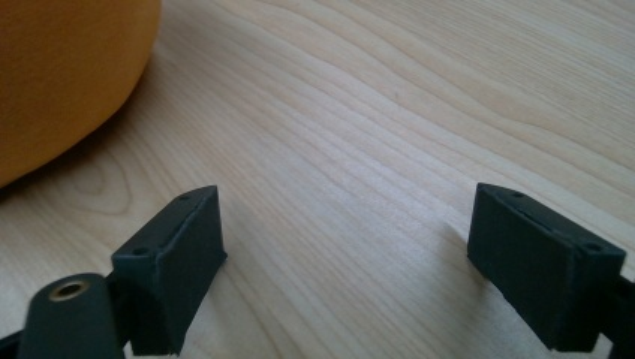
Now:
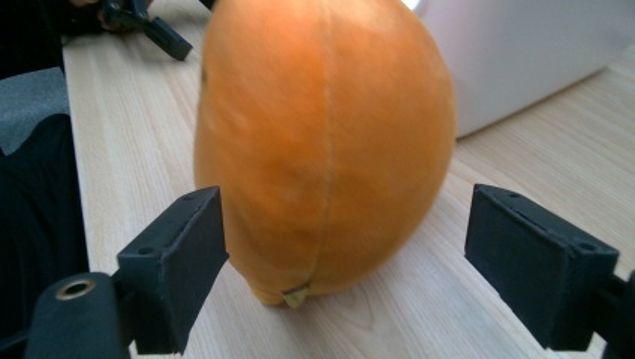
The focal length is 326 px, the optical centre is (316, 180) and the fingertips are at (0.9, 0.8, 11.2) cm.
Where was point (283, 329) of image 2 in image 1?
out of view
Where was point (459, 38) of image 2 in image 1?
out of view
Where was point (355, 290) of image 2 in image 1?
[106, 168]
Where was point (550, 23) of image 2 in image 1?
out of view
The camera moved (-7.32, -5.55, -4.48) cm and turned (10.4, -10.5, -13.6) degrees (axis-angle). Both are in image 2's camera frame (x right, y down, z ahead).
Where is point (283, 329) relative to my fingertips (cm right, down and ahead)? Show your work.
In image 1: out of view, so can't triangulate
Depth by eye ~ 16.0 cm
Right of the camera = (x - centre x) * depth / focal length = (283 - 316) * 16.0 / 326 = -1.6 cm
Down from the camera = (y - centre y) * depth / focal length = (329 - 180) * 16.0 / 326 = 7.3 cm
From the fingertips = (right, down, depth) - fingertips = (-1.6, 7.3, 16.0) - (0.9, 0.8, 11.2) = (-2.5, 6.5, 4.8) cm
Between the fingers? no
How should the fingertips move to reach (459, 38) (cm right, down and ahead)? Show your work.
In image 1: out of view, so can't triangulate
Depth by eye ~ 19.0 cm
Right of the camera = (x - centre x) * depth / focal length = (459 - 316) * 19.0 / 326 = 8.3 cm
Down from the camera = (y - centre y) * depth / focal length = (38 - 180) * 19.0 / 326 = -8.3 cm
From the fingertips = (right, down, depth) - fingertips = (8.3, -8.3, 19.0) - (0.9, 0.8, 11.2) = (7.4, -9.1, 7.8) cm
Between the fingers? no
